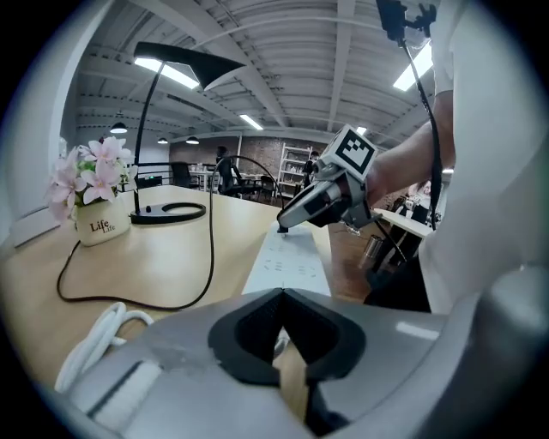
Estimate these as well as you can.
Distance from camera to the surface at (322, 195): does it exceed 0.4m?
a: Yes
b: No
b

Distance from camera to the surface at (156, 195): does it exceed 0.2m?
a: No
b: Yes
b

Distance from camera to the surface at (284, 228): does it exceed 0.17m?
a: Yes
b: No
a

Distance from camera to the surface at (251, 147): does it exceed 11m?
a: Yes
b: No
b

Distance from camera to the surface at (250, 105): does it exceed 1m?
a: No
b: Yes
b

Distance from camera to the surface at (237, 147): does it exceed 3m?
a: No
b: Yes
b

Tell me if the surface at (377, 264) is nearer to the camera than 3m.
a: No
b: Yes
b

what's the real distance the surface at (156, 195) to the surface at (284, 228)
a: 2.28m
b: 1.13m
c: 4.58m
d: 0.56m
d

